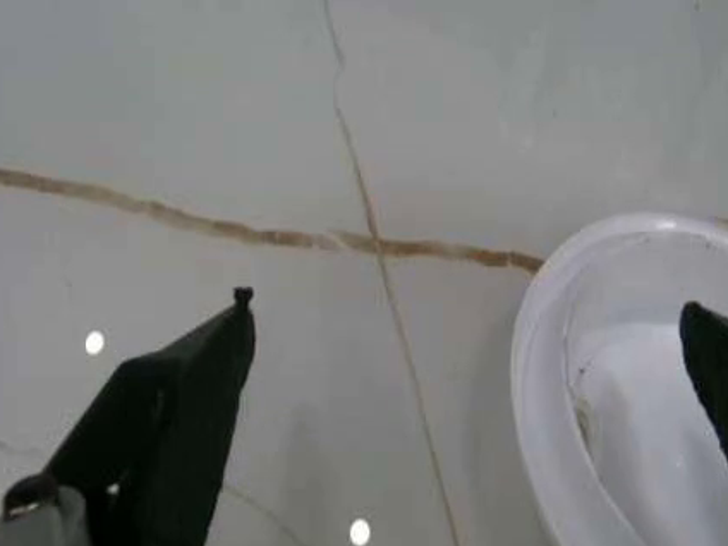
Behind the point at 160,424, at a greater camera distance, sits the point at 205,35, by 5.5 in.
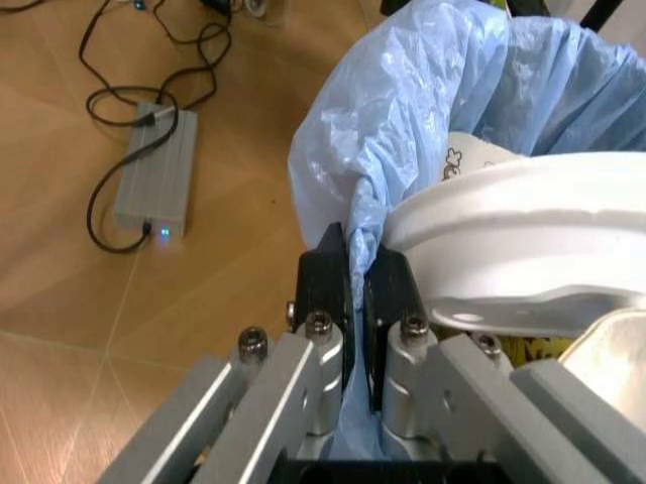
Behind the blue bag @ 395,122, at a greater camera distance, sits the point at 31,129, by 24.7 in.
